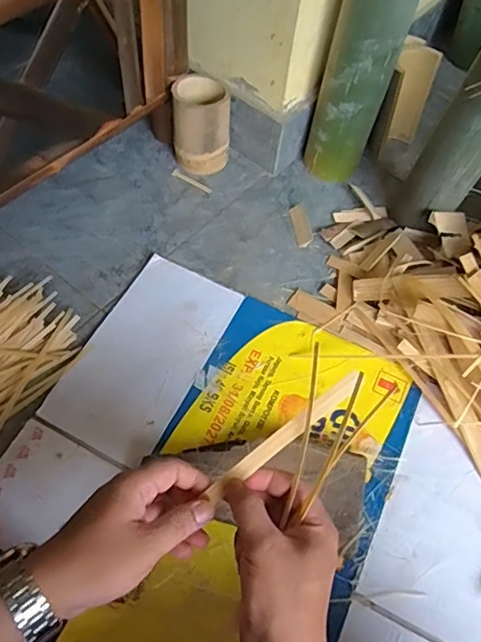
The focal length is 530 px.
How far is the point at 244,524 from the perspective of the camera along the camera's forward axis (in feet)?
1.24

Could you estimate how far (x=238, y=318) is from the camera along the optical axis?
2.311ft

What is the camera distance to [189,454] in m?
0.58

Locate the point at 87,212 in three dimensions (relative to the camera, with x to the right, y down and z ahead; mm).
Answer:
(-232, -164, 790)

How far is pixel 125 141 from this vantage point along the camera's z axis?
87.9 centimetres

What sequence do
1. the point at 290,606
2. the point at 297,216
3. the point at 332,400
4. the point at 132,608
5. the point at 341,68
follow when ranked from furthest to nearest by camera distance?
the point at 297,216 > the point at 341,68 > the point at 132,608 > the point at 332,400 > the point at 290,606

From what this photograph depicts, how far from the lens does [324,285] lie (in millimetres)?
751

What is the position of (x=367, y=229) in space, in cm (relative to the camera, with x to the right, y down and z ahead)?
(18.9, -13.8, 80.1)

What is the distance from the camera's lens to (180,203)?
0.81 meters

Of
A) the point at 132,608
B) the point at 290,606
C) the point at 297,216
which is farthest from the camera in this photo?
the point at 297,216

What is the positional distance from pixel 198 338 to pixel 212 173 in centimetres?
30.5

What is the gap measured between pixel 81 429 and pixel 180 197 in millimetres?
388

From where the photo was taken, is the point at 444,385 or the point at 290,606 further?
the point at 444,385

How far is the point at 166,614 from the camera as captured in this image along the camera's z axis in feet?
1.73

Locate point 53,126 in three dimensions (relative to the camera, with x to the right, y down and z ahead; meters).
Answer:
(-0.240, -0.249, 0.668)

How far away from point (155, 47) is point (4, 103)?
0.23 meters

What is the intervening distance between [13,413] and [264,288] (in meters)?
0.36

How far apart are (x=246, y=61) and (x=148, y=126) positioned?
20.5 cm

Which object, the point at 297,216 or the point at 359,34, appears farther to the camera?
the point at 297,216

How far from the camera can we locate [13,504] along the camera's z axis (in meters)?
0.56

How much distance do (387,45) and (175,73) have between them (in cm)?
30.1

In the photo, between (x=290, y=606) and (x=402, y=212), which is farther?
(x=402, y=212)

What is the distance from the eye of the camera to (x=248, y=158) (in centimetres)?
87.8
